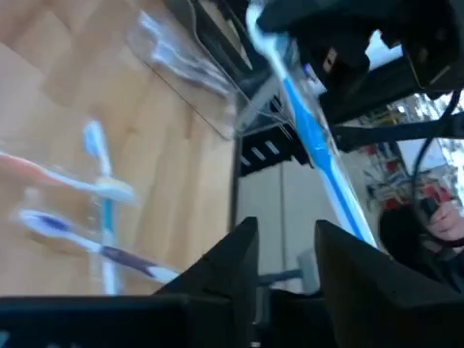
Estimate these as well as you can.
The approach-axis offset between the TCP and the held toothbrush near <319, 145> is 3 in.
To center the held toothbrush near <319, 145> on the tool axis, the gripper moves 1 in right and 0 in up.
